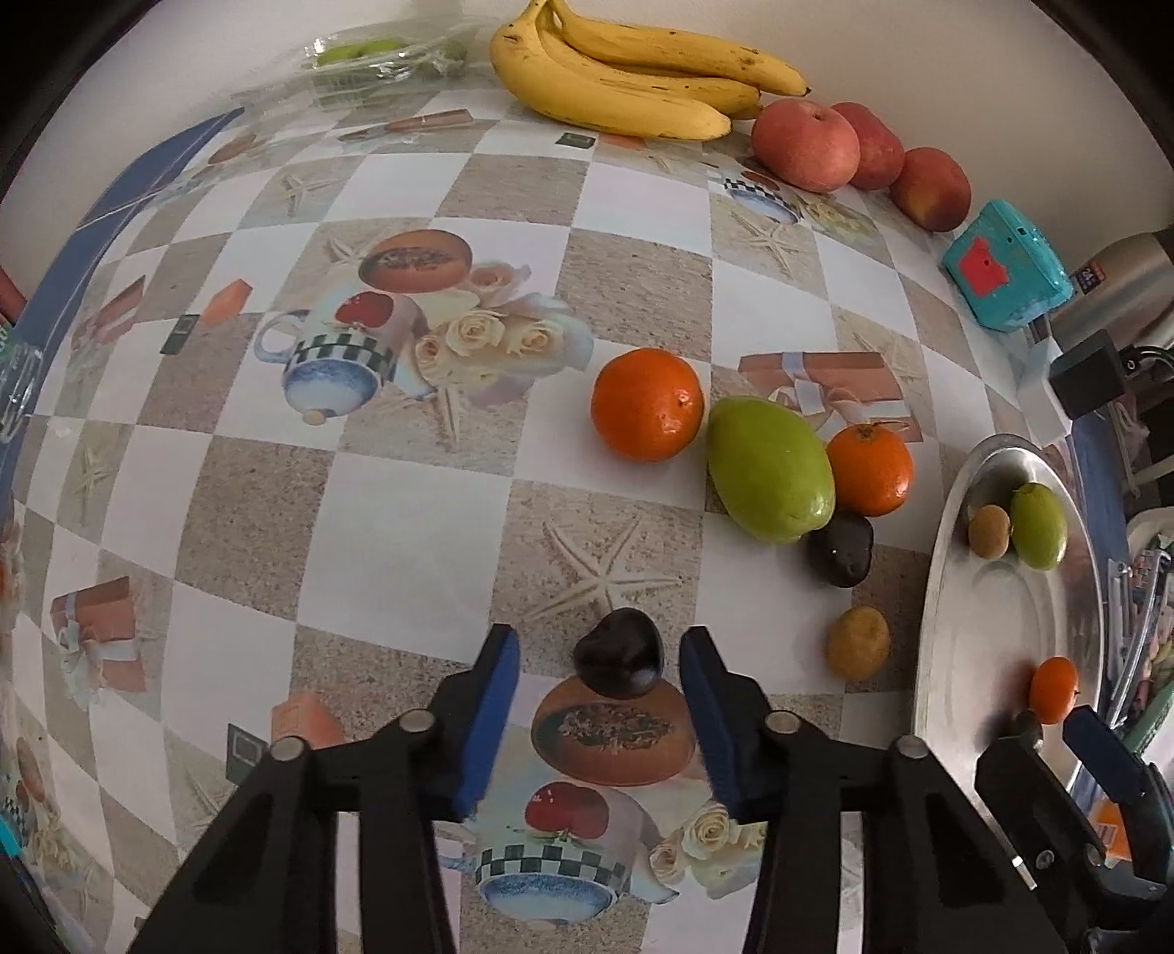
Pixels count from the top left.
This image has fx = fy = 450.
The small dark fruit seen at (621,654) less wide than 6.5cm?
yep
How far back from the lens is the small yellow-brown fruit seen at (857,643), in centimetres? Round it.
13cm or so.
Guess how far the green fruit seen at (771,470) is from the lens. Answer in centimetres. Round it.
It's 13cm away.
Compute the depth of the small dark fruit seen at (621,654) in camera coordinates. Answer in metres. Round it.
It's about 0.12m away.
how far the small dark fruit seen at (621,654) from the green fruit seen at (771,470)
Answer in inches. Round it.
Best guess: 3in.
